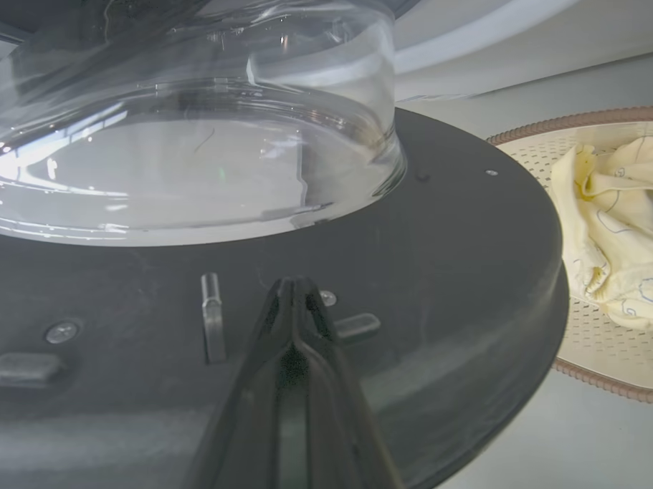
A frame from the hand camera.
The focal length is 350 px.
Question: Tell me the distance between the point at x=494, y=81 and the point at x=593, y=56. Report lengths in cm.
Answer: 18.5

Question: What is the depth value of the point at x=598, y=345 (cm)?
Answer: 35.6

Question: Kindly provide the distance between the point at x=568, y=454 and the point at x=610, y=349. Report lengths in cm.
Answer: 25.7

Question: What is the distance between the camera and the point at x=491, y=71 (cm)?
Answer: 46.1

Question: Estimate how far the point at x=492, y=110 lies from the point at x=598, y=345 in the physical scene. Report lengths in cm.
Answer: 41.4

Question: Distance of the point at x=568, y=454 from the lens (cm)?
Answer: 50.7

